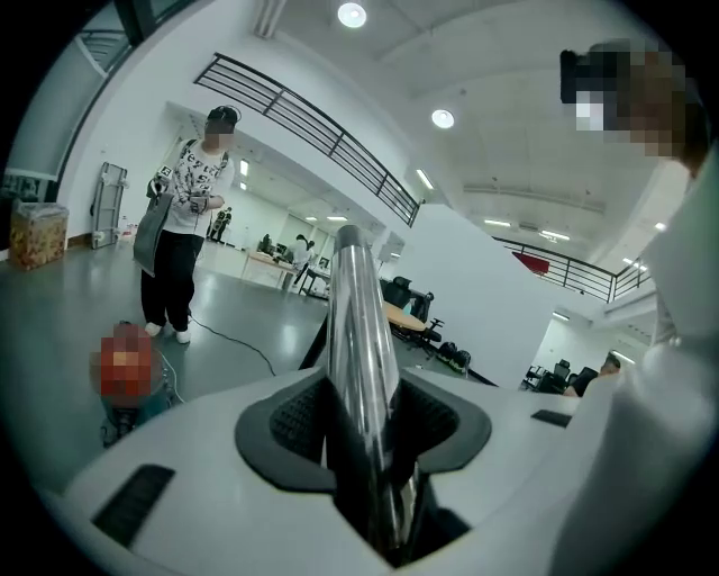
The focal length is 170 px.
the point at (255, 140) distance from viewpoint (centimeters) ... 208
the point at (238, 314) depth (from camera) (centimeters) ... 172
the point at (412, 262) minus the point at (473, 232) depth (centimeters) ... 94
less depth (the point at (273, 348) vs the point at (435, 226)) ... point at (273, 348)
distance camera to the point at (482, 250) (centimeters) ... 328
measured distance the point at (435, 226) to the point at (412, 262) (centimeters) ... 117
